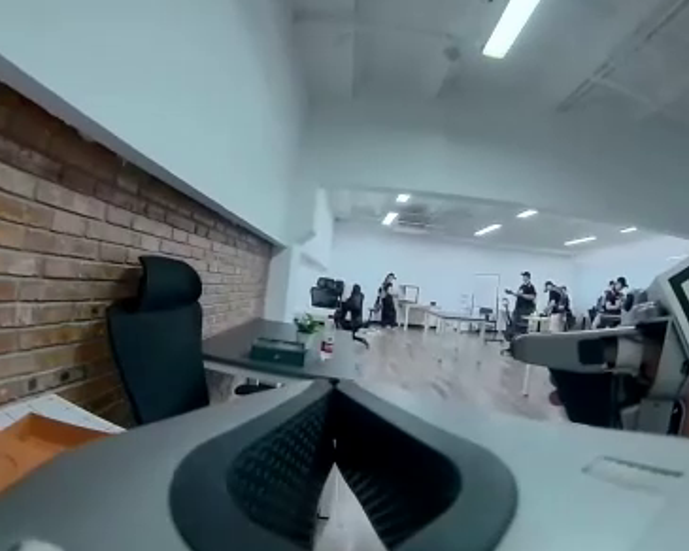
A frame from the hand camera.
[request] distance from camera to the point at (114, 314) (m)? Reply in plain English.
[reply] The distance between the lens and the point at (114, 314) is 0.66 m.
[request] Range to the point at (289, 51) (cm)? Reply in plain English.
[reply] The point at (289, 51) has a depth from the camera of 172 cm.
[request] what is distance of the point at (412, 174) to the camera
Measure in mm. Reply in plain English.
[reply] The distance from the camera to the point at (412, 174) is 2654 mm.
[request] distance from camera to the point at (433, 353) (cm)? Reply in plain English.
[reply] The z-distance from the camera to the point at (433, 353) is 469 cm.
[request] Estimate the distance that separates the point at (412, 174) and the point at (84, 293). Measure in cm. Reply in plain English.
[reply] Measured point to point, the point at (412, 174) and the point at (84, 293) are 268 cm apart.
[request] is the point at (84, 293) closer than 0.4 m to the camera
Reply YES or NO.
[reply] NO.
